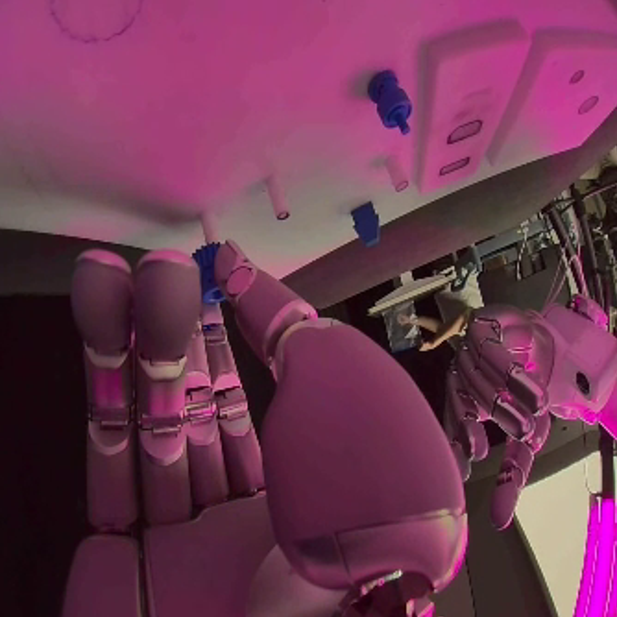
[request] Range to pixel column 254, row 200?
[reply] Roughly 13 centimeters from the viewpoint.
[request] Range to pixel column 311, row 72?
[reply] Roughly 8 centimeters from the viewpoint.
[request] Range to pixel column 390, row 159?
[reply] Roughly 14 centimeters from the viewpoint.
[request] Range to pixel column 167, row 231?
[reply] Roughly 12 centimeters from the viewpoint.
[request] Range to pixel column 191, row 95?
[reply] Roughly 6 centimeters from the viewpoint.
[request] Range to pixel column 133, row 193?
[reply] Roughly 9 centimeters from the viewpoint.
